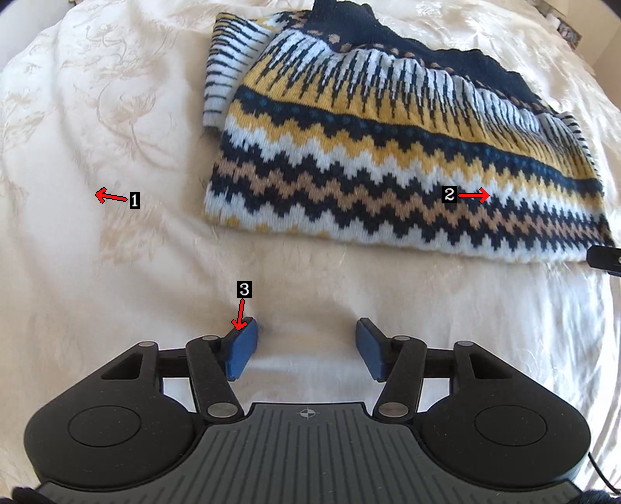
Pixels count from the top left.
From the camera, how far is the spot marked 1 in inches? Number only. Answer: 5.7
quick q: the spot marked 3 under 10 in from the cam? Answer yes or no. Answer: yes
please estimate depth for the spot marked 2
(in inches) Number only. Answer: 6.8
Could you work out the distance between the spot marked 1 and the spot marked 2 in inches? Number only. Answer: 10.4
